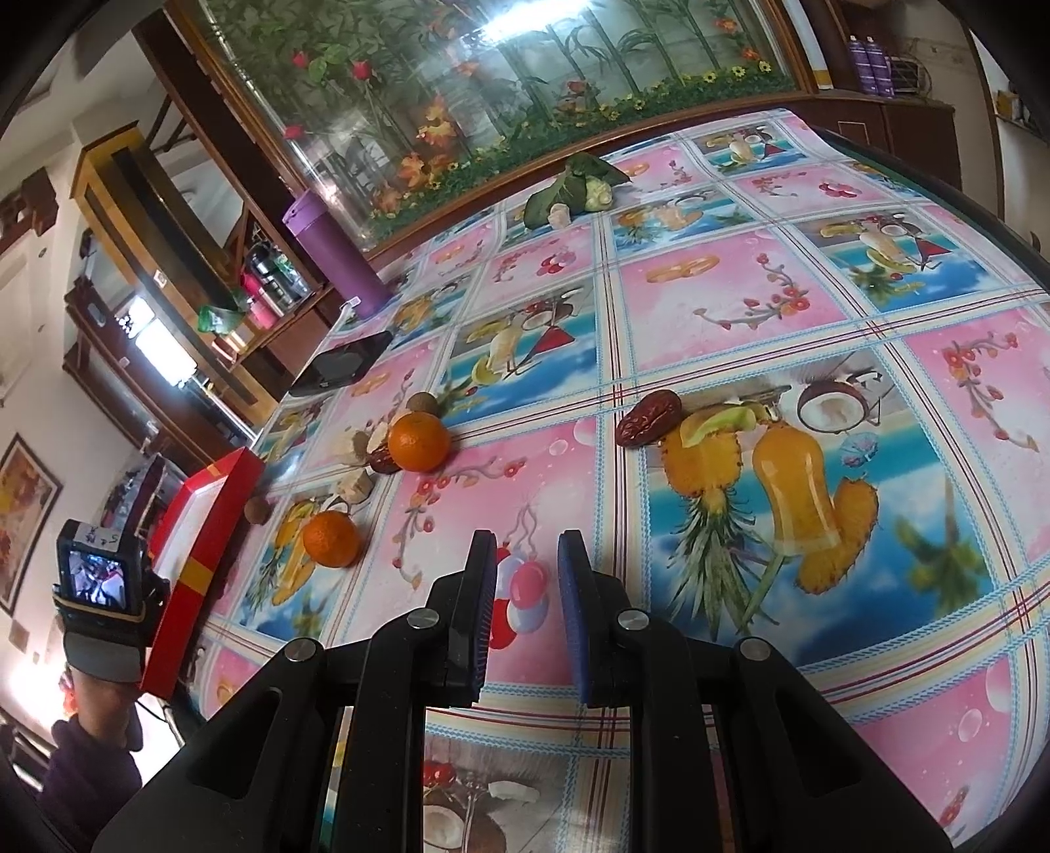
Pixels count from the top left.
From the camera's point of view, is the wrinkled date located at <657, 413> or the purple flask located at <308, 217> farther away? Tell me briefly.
The purple flask is deeper.
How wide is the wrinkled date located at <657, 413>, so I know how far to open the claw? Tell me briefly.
0.7 inches wide.
